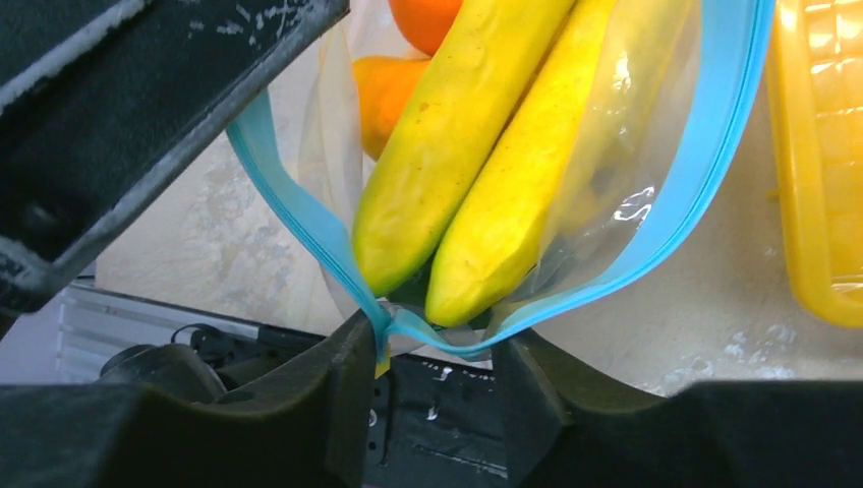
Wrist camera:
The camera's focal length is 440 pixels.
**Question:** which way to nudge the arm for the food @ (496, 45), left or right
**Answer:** Right.

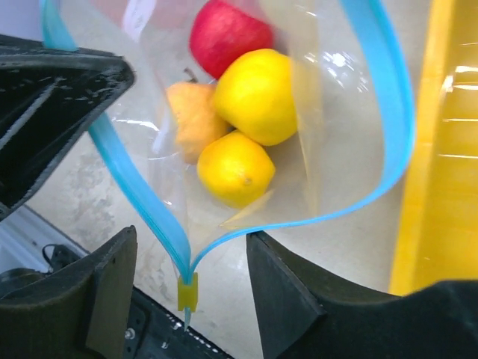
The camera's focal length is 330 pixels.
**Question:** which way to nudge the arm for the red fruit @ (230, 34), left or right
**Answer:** Right.

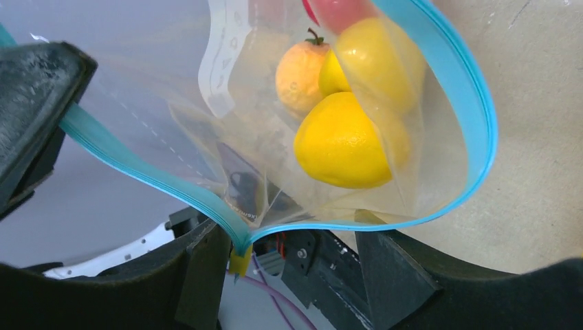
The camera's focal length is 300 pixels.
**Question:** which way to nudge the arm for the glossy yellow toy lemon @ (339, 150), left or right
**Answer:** Right.

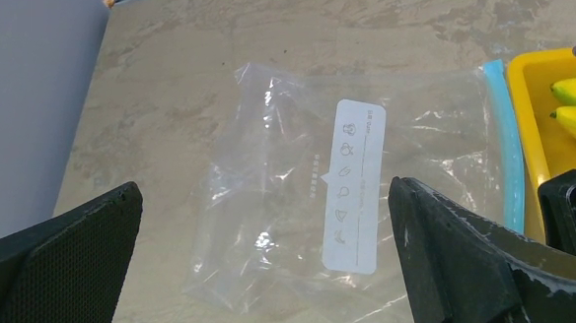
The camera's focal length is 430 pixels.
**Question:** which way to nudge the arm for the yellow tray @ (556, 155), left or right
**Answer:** Right.

